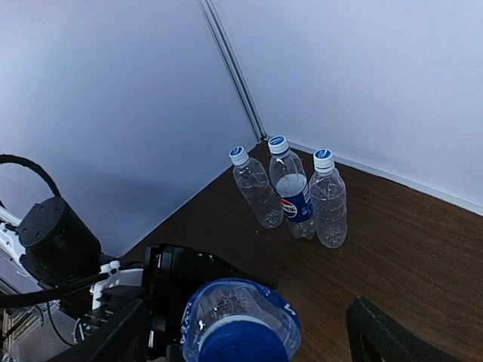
How does the dark blue cap at x=240, y=341 compare with the plain bottle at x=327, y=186 in distance from the camera? Answer farther or closer. Return JSON.
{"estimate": "closer"}
When the dark blue cap at x=240, y=341 is moved to the plain bottle, does it go right or left in the photo? Return JSON.
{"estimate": "right"}
Considering only the image's vertical axis, to reach the dark blue cap at x=240, y=341, which way does the plain bottle need to move? Return JSON.
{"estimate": "down"}
To move the label at x=297, y=207 onto the spot where the dark blue cap at x=240, y=341 is, which way and how far in camera left/right, up/down and forward/back? Give it in inches. Roughly is fine. Use signs: + is left and up and forward. Return JSON.
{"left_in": 4, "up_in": 0, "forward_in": -15}
Is the plain bottle thinner than 3 inches in width? Return JSON.
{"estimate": true}
